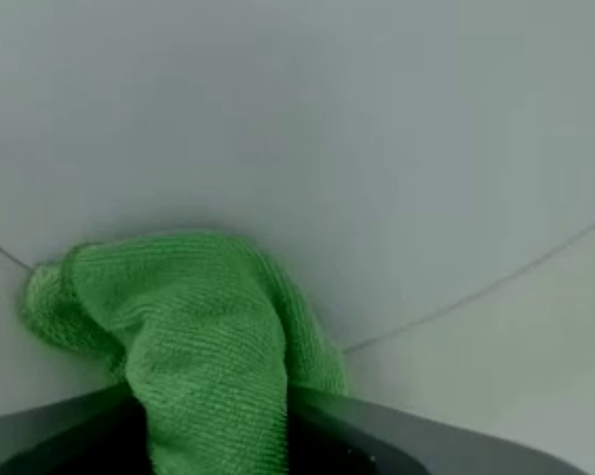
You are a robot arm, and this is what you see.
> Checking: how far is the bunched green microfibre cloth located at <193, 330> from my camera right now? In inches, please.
approximately 2.9 in
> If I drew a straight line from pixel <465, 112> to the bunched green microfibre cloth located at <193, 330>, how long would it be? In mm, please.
approximately 93 mm
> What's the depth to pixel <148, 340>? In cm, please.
approximately 7.1 cm
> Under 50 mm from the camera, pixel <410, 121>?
no
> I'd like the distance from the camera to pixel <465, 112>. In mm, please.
approximately 83 mm
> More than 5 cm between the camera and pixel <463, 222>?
yes
